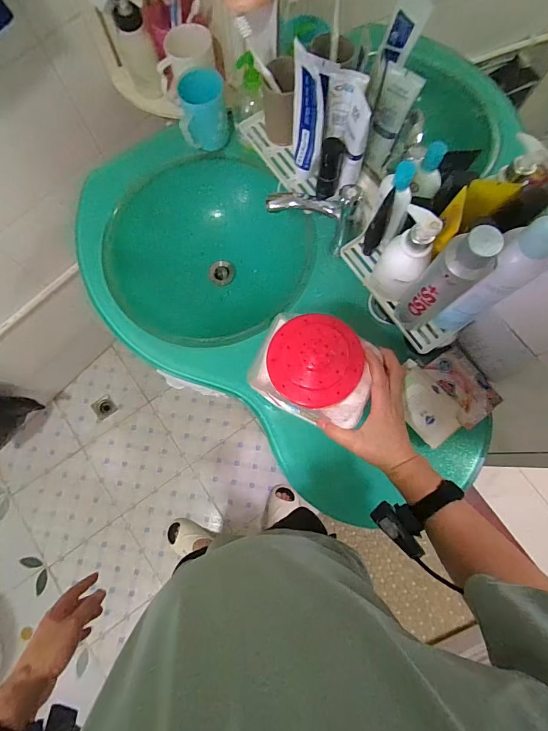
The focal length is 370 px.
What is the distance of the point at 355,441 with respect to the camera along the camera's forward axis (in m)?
0.487

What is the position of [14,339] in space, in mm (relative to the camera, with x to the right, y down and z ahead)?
(-735, -74, 1055)

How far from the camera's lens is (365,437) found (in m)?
0.487

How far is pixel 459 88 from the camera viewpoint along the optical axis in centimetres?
77.0

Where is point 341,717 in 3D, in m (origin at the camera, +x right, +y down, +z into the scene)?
(0.034, 0.179, 0.190)

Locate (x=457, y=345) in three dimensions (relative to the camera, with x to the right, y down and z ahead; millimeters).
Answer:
(313, -33, 634)

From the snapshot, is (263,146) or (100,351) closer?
(263,146)

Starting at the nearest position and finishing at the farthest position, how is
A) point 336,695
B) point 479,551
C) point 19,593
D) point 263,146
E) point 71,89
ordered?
point 336,695 < point 479,551 < point 263,146 < point 71,89 < point 19,593

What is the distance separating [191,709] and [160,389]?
126.7 centimetres

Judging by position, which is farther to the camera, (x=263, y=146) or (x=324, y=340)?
(x=263, y=146)

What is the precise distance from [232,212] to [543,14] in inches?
48.81

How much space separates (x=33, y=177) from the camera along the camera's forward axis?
794mm

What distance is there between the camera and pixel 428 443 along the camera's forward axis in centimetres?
59.9

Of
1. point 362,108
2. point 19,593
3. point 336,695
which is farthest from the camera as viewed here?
point 19,593

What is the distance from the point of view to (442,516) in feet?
1.471

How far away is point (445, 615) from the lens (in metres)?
0.542

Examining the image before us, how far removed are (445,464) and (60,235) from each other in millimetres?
1027

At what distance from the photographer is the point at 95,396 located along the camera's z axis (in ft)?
4.652

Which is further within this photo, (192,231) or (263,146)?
(192,231)

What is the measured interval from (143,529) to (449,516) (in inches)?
46.37

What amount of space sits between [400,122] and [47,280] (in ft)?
3.137

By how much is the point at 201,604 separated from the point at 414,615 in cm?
40.2

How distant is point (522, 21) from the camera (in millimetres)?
1165
